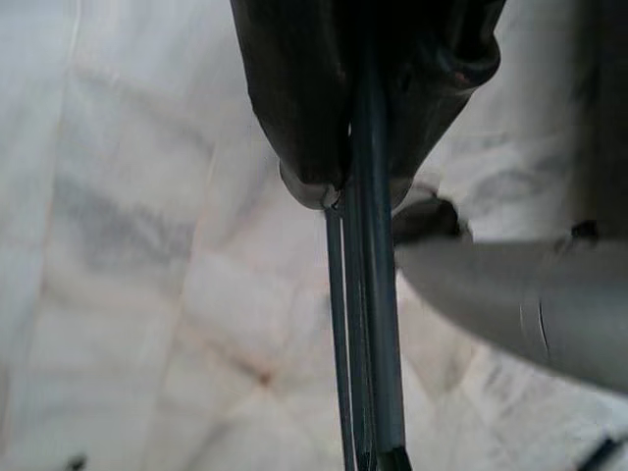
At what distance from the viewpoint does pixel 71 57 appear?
1.952 feet

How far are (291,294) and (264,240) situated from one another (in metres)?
0.136

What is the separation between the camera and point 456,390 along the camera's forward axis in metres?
1.034

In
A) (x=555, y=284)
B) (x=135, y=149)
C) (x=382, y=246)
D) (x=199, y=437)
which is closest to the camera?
(x=382, y=246)

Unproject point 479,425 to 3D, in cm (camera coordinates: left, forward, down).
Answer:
(-47.2, 111.0, 52.5)

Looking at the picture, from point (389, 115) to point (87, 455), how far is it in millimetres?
1092

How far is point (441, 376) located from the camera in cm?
100.2

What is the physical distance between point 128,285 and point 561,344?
72.2 cm

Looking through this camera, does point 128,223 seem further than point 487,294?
Yes

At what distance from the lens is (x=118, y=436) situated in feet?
2.861

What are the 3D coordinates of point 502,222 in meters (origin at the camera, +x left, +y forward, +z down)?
(-0.446, 0.921, -0.046)

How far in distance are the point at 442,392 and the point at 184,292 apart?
70.9 centimetres

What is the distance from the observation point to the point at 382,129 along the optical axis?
6.2 centimetres

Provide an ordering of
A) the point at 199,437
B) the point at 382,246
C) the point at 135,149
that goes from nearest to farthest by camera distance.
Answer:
the point at 382,246, the point at 135,149, the point at 199,437

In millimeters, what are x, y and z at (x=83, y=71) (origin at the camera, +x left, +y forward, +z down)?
(359, 605, -266)

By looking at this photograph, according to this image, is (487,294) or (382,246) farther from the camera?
(487,294)

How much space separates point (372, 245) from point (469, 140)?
2.837 ft

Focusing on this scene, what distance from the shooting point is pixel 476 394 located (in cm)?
106.0

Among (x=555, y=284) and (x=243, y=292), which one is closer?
(x=555, y=284)

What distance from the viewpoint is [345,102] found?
6.1 centimetres

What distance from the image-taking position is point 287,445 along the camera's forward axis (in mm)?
975

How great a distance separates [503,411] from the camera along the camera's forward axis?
111.3cm

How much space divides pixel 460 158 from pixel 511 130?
0.140 m
